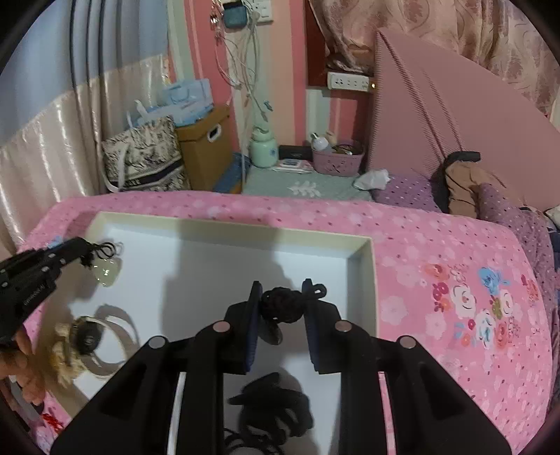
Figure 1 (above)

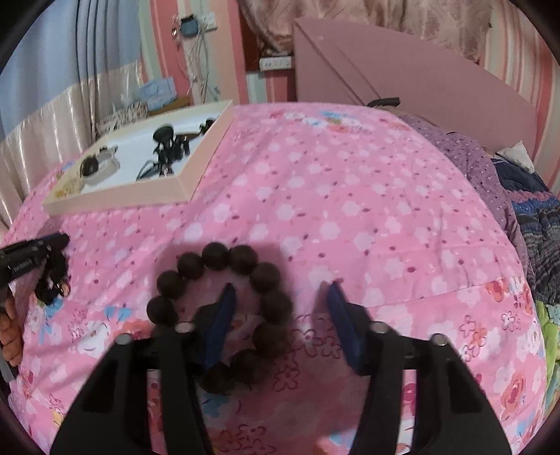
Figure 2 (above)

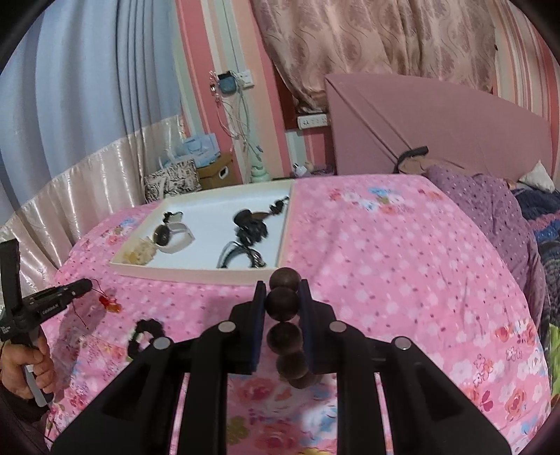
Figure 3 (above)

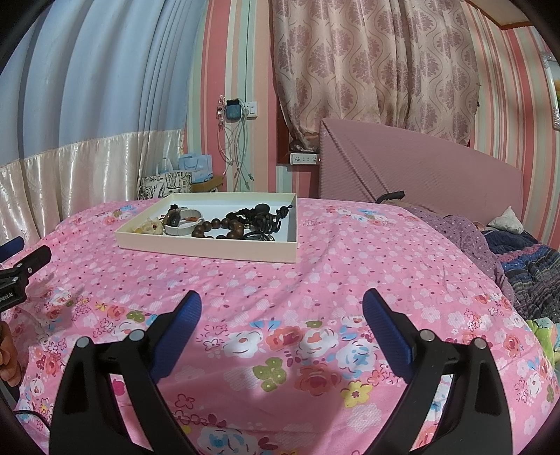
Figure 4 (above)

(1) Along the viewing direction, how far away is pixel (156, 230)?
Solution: ~35.3cm
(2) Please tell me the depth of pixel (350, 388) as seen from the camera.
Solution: ~12.7cm
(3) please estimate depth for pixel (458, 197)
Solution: ~100.8cm
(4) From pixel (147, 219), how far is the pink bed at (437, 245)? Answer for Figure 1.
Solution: ~31.9cm
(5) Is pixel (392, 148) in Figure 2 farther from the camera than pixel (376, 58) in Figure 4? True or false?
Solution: False
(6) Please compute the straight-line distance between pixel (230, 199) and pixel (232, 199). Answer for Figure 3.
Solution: ~0.5cm
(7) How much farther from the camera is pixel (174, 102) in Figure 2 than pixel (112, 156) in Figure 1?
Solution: 31.6cm
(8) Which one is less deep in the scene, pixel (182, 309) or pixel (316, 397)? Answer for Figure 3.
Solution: Pixel (316, 397)
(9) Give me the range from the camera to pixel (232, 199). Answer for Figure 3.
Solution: ~46.5cm
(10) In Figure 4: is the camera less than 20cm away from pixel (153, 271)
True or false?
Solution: False
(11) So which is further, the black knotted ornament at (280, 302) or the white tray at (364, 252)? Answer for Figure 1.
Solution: The white tray
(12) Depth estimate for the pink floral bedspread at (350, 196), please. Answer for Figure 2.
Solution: ~17.8cm
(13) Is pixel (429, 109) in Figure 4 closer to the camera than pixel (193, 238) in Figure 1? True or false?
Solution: False
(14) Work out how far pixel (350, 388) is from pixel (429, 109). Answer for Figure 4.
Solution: ~145.4cm
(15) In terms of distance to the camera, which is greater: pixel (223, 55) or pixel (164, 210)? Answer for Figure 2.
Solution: Pixel (223, 55)
